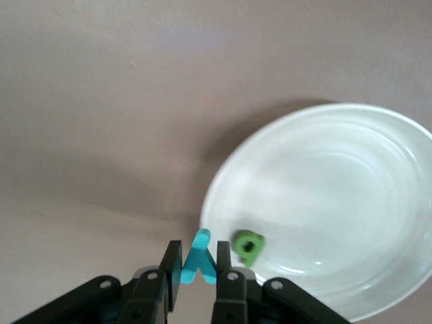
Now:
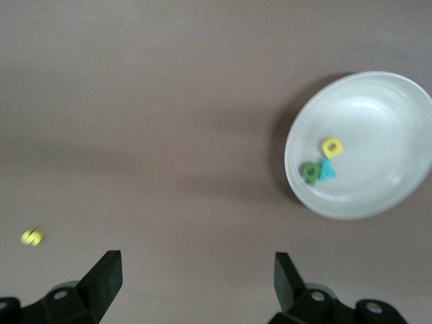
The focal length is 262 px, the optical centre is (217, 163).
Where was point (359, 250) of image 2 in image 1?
out of view
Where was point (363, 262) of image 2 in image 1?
out of view
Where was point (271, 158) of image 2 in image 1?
[187, 215]
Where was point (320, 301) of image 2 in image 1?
on the gripper
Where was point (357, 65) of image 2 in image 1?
[338, 92]
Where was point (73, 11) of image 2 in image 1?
out of view
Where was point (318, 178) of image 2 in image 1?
[258, 258]
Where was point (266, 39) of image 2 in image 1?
[191, 21]
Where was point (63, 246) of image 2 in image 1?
out of view
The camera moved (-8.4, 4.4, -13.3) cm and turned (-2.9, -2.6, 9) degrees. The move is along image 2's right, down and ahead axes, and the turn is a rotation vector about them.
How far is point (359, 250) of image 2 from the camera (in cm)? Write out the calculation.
In image 1: out of view, so can't triangulate
Estimated depth ≈ 42.3 cm
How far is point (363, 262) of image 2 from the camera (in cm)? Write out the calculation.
In image 1: out of view, so can't triangulate
Estimated depth ≈ 43.3 cm
